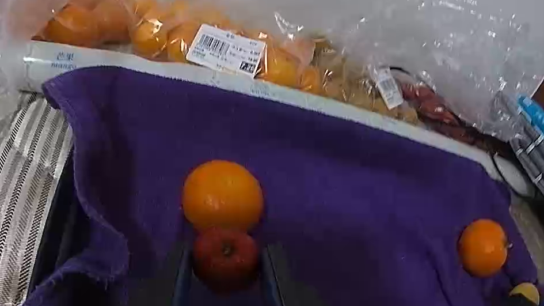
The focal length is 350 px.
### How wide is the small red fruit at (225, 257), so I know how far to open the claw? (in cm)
2.2cm

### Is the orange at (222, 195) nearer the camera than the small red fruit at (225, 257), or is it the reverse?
the small red fruit

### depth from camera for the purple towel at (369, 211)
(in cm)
22.4cm

